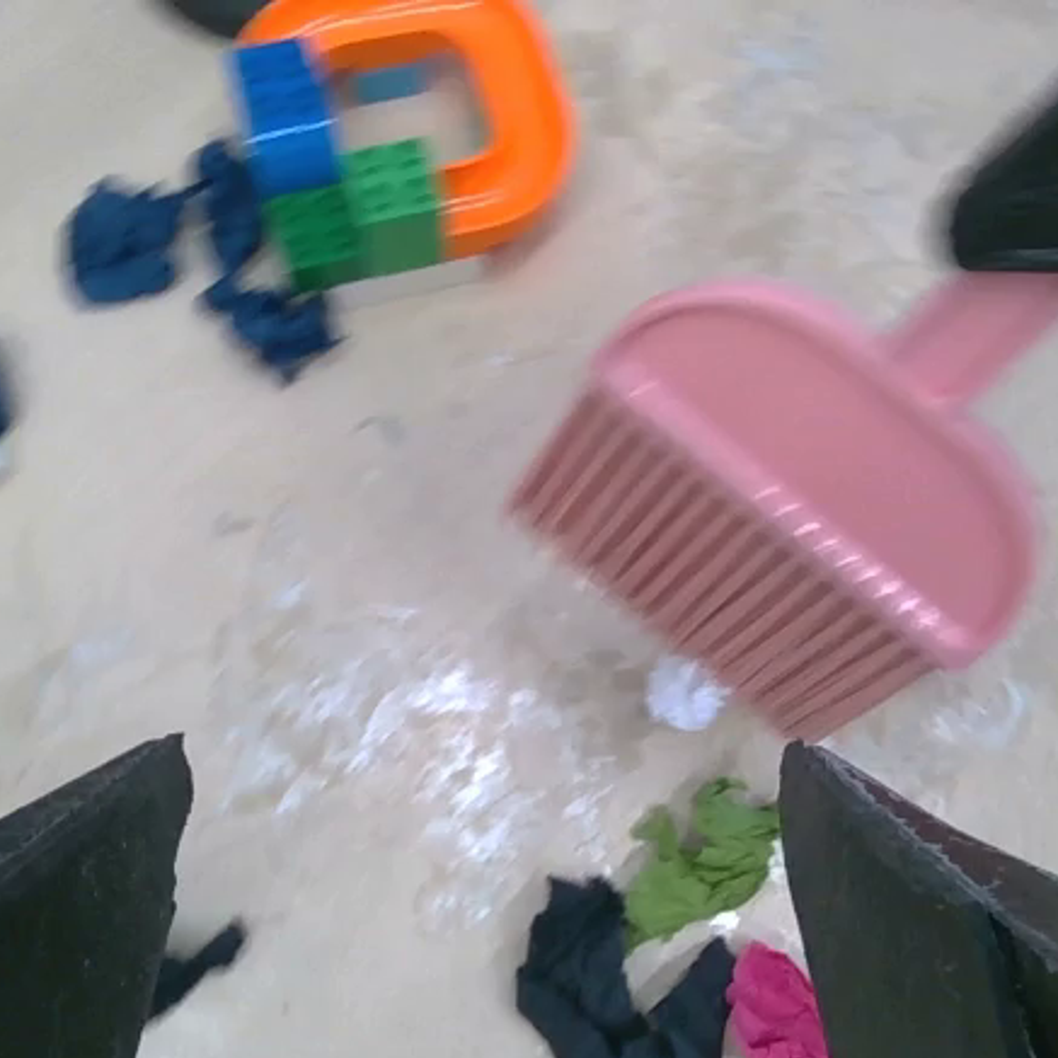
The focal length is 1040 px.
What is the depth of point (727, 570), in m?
0.272
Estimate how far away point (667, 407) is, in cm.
25.0
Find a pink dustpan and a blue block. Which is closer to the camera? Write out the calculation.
Pink dustpan: at (768, 483), depth ≈ 24.9 cm
Blue block: at (291, 134), depth ≈ 38.3 cm
Depths: 24.9 < 38.3
Closer to the camera: pink dustpan
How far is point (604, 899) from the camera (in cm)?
37.4
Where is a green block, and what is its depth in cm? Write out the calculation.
Pixel: (391, 180)
Edge pixels: (383, 147), (409, 268)
Span in pixels = √((409 − 383)² + (268 − 147)²) = 124 px
Physical span ≈ 4.4 cm
Distance from the camera = focal length × physical span ÷ span in pixels = 1040 × 4.4 ÷ 124 = 36.9 cm
